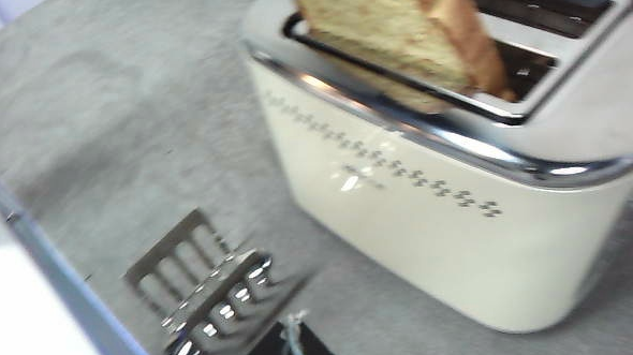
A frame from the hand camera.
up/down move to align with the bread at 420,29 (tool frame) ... Up 8.1 cm.
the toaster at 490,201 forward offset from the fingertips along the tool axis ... 10.1 cm.
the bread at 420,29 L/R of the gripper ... Right.
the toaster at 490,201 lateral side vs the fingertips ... Right.
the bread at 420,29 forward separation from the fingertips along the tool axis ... 12.6 cm.
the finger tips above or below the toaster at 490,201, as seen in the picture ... Below.
